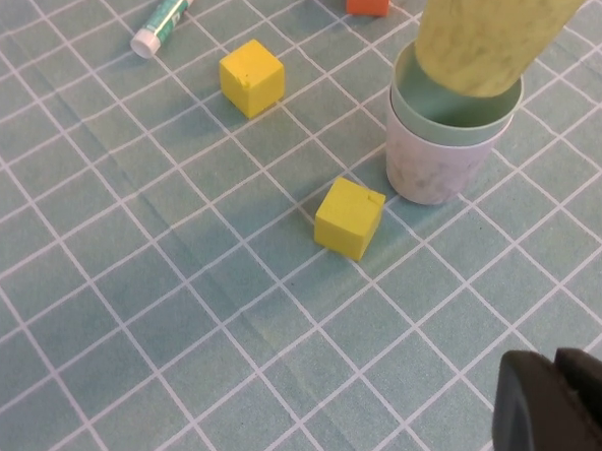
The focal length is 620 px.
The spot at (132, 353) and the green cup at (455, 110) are 0.246 m apart.
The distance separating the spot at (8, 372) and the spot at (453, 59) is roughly 0.315 m.
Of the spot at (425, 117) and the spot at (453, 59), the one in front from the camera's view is the spot at (453, 59).
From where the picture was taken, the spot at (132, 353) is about 0.387 m away.
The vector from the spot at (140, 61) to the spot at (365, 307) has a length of 0.275 m.
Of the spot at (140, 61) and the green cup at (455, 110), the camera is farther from the spot at (140, 61).
